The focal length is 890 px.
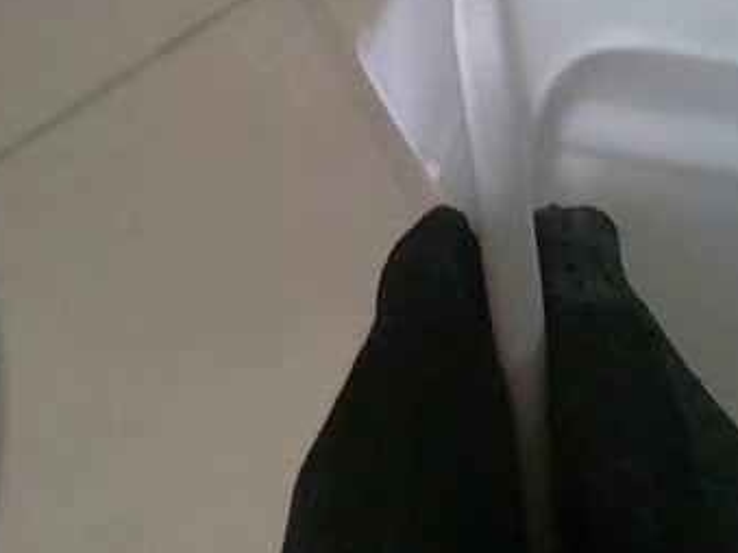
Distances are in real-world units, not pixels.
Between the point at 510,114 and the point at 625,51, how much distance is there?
0.042 m

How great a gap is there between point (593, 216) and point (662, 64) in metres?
0.050

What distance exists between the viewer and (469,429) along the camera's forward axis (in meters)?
0.066

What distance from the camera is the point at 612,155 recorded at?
5.37 inches

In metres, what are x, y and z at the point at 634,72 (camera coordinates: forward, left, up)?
(0.124, -0.038, 0.029)

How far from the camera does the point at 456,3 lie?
0.307ft

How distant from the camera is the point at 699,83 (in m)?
0.129

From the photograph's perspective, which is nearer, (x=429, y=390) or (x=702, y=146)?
(x=429, y=390)

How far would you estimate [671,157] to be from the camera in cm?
14.1

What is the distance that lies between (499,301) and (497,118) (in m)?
0.021

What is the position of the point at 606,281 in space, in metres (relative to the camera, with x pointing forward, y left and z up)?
(0.077, -0.021, -0.001)

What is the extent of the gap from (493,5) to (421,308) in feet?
0.120

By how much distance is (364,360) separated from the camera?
0.235 ft

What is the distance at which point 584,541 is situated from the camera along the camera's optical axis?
62 millimetres

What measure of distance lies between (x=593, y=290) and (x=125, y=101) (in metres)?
0.662

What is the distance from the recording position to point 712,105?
135mm

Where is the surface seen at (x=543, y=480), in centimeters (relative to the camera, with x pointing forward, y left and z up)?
(6.7, -1.3, -1.5)

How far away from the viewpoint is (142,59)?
0.680 meters
